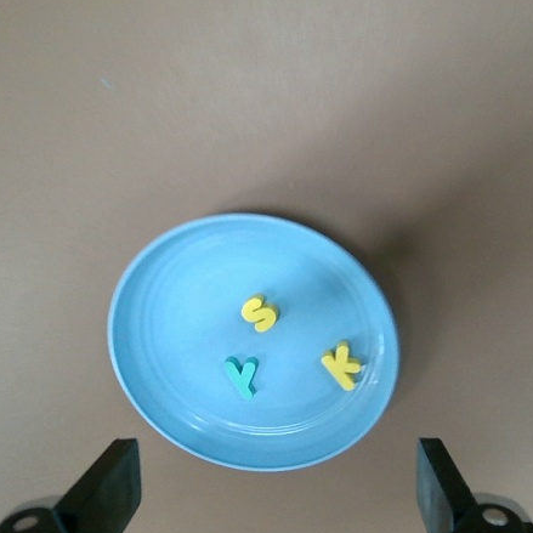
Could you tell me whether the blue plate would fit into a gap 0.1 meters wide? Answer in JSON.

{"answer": false}

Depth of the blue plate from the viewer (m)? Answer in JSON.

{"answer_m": 0.333}

